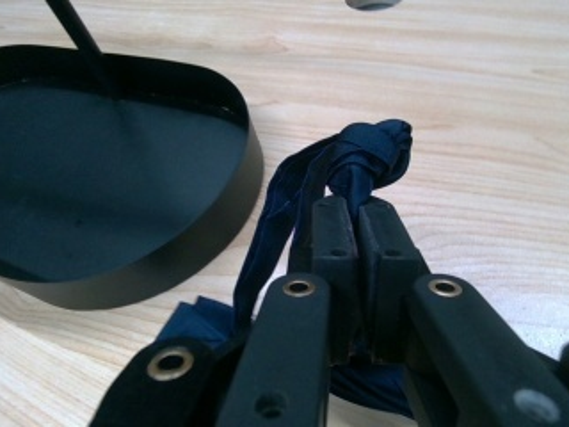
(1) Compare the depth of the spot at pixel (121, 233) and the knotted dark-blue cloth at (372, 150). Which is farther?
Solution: For the spot at pixel (121, 233) versus the knotted dark-blue cloth at (372, 150), the deeper object is the spot at pixel (121, 233).
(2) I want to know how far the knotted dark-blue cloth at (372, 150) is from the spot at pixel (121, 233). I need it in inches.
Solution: The distance from the knotted dark-blue cloth at (372, 150) to the spot at pixel (121, 233) is 6.0 inches.
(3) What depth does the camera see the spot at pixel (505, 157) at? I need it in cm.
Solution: The distance between the lens and the spot at pixel (505, 157) is 19.4 centimetres.
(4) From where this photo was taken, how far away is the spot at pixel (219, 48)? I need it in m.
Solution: The spot at pixel (219, 48) lies at roughly 0.316 metres from the camera.
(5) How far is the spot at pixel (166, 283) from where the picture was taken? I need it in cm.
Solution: The camera is separated from the spot at pixel (166, 283) by 18.3 centimetres.
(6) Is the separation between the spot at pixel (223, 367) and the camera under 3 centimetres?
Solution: no
